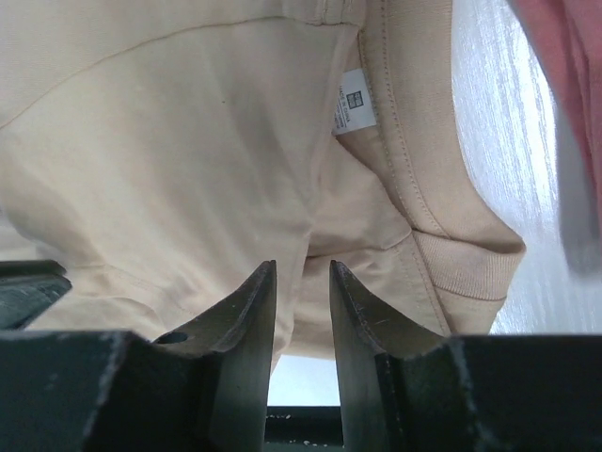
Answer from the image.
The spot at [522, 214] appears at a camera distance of 157 mm.
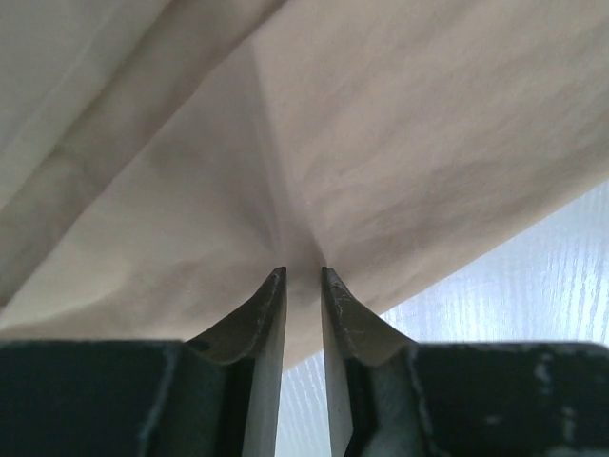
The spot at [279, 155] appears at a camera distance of 135 mm.
